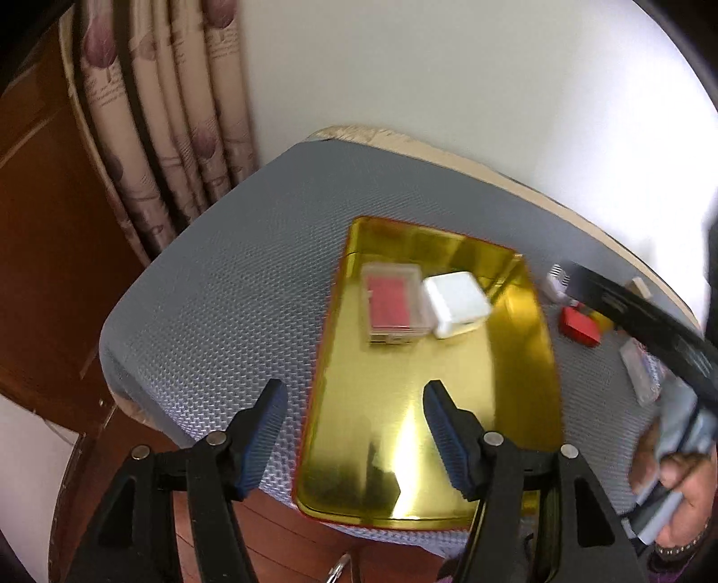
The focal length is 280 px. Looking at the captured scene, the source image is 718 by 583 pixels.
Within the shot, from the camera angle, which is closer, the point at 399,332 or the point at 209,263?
the point at 399,332

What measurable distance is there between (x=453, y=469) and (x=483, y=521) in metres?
0.03

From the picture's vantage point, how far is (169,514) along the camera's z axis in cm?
5.0

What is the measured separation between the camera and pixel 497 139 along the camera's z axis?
0.44 meters

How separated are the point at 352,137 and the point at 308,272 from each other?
14.69 inches

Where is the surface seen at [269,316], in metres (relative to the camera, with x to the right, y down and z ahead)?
(-0.082, 0.009, 0.262)

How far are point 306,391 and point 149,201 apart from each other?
0.59 meters

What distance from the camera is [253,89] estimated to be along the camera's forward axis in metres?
0.53

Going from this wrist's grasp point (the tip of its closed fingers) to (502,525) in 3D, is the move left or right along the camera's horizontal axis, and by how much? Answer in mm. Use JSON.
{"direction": "right", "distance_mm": 33}

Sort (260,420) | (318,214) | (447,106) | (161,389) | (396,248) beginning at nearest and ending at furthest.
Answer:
(260,420) < (161,389) < (396,248) < (318,214) < (447,106)

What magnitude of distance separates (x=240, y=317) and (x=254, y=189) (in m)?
0.23

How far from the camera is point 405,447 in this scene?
0.20 meters

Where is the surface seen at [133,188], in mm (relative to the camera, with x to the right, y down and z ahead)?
(-482, -257, 424)

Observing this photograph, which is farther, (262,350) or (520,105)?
(520,105)

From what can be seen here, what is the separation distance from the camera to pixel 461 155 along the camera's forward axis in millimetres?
506

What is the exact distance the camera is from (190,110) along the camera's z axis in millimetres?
454

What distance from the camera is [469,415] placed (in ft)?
0.28

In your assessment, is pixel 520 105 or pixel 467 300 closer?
pixel 467 300

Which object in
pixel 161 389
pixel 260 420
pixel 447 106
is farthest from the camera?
pixel 447 106

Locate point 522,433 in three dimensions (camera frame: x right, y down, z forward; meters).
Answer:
(0.146, 0.111, 0.196)

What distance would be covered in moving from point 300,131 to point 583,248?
0.69 metres

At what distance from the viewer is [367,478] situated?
185mm

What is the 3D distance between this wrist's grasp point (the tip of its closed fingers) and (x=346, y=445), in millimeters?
100

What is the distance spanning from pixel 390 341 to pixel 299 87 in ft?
2.06

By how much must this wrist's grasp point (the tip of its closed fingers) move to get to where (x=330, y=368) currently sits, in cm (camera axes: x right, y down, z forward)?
(-2.1, 1.8, 10.4)

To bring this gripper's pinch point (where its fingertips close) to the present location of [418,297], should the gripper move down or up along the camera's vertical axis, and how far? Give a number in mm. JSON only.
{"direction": "up", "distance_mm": 43}

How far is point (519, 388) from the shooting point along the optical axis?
0.22 metres
